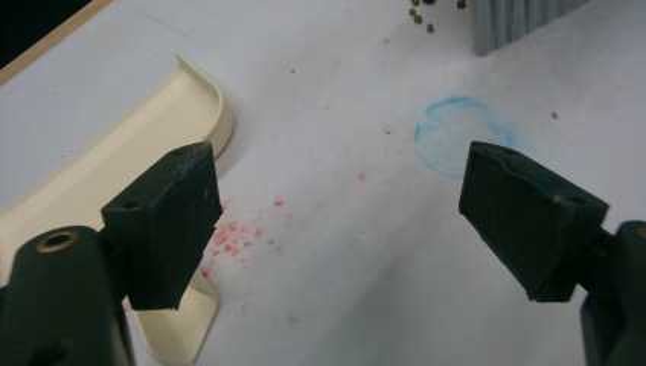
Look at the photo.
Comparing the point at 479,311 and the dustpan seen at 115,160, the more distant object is the dustpan seen at 115,160.
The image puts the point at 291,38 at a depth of 23.7 cm.
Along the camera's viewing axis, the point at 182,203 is 8.2 cm out.
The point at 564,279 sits 7.3 cm from the camera.
